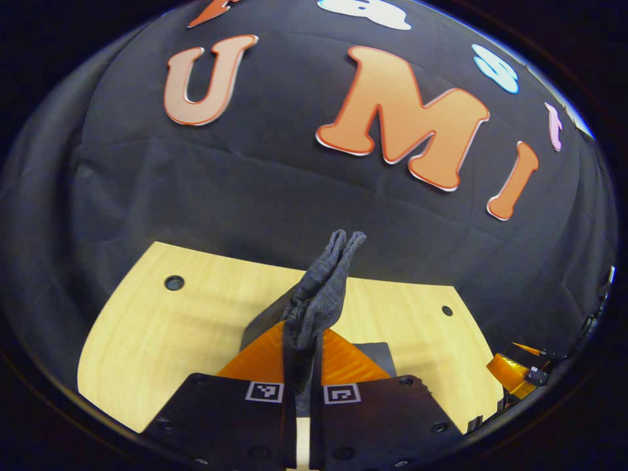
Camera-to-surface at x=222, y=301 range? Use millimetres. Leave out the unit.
467
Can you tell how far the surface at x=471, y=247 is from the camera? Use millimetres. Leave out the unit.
632
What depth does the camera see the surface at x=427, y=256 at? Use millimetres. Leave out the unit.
654
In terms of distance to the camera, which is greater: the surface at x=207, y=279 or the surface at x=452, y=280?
surface at x=452, y=280
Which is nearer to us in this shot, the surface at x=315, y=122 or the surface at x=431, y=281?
surface at x=315, y=122
